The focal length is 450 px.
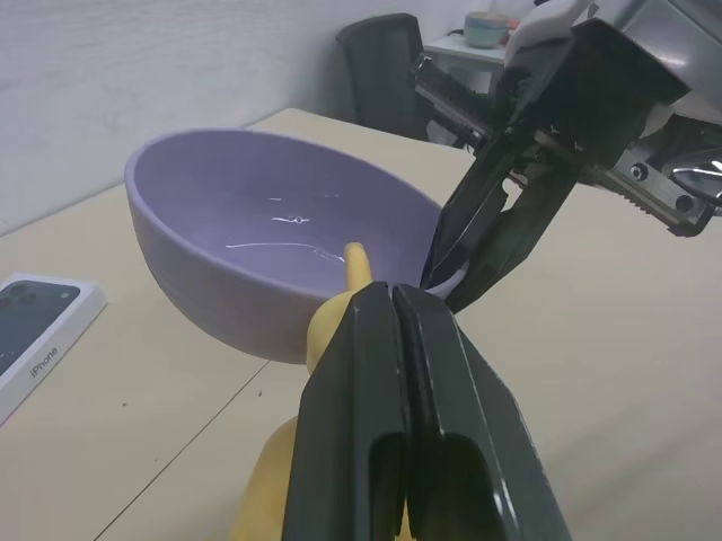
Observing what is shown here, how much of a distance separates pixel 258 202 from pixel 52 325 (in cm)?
24.1

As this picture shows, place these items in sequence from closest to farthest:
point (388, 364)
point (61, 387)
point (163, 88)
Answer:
point (388, 364), point (61, 387), point (163, 88)

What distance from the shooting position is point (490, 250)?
0.147m

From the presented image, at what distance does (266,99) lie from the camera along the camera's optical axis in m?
0.795

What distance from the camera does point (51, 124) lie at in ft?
1.642

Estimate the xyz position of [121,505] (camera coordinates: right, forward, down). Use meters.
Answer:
(-0.141, 0.259, 0.139)

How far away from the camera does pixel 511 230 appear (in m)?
0.146

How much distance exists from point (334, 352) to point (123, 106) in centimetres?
62.4

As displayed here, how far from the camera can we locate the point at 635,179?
0.138 meters

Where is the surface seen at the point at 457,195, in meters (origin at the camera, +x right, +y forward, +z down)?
(0.034, 0.154, -0.027)

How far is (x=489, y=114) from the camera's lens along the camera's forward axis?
158mm

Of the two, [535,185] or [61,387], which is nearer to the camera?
[535,185]

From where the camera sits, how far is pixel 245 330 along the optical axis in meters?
0.126

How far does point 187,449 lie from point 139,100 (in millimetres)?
488

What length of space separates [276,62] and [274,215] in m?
0.671

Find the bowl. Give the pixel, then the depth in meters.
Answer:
(247, 231), 0.207 meters

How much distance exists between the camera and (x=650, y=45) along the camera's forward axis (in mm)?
104

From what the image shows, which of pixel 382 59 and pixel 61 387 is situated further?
pixel 382 59
